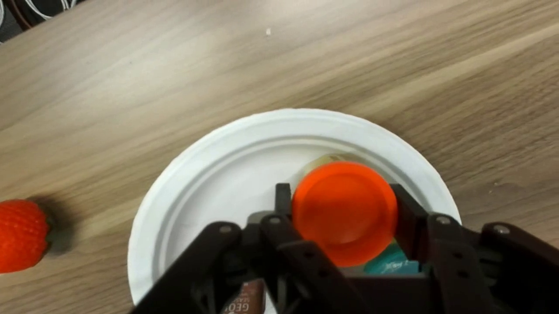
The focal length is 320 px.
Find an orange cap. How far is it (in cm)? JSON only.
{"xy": [345, 213], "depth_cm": 15.2}
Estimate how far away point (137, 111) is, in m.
0.202
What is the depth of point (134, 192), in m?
0.214
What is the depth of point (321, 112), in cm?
18.4
